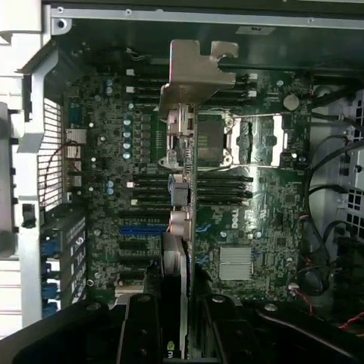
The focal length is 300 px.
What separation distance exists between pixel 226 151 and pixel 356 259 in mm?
191

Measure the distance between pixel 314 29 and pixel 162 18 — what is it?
11.8 centimetres

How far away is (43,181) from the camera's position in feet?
0.880

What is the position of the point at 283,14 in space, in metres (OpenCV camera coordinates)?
(0.076, -0.126, 0.229)

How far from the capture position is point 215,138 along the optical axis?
38.2 cm

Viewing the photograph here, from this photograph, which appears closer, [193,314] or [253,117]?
[193,314]

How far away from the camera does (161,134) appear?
37.6cm

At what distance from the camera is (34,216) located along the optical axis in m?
0.226

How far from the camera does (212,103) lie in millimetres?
377

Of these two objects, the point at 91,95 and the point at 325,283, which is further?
the point at 325,283

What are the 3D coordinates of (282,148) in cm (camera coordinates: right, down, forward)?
(11.2, -3.7, 34.1)

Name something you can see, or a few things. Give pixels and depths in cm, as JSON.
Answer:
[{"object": "processor socket", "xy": [211, 141], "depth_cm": 38.2}]

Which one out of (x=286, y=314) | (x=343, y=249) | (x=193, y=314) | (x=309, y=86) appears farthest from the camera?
(x=309, y=86)

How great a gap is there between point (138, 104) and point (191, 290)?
0.288m

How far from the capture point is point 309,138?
39.7cm

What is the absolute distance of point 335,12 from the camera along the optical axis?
0.232 metres

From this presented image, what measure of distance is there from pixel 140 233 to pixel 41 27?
255 millimetres

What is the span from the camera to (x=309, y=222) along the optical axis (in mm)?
407
